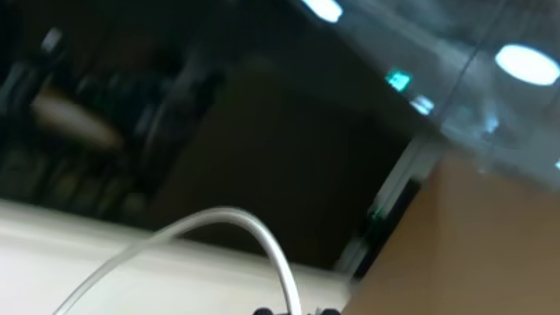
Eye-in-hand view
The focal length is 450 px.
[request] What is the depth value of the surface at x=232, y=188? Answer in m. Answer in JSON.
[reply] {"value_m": 0.965}
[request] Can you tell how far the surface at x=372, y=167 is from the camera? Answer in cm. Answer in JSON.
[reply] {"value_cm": 116.4}
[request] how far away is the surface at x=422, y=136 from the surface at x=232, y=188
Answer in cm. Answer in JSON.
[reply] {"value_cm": 55.1}
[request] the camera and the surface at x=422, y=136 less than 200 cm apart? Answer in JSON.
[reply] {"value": true}
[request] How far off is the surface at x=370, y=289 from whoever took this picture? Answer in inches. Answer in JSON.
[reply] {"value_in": 39.5}
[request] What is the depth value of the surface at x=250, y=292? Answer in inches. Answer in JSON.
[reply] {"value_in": 32.0}
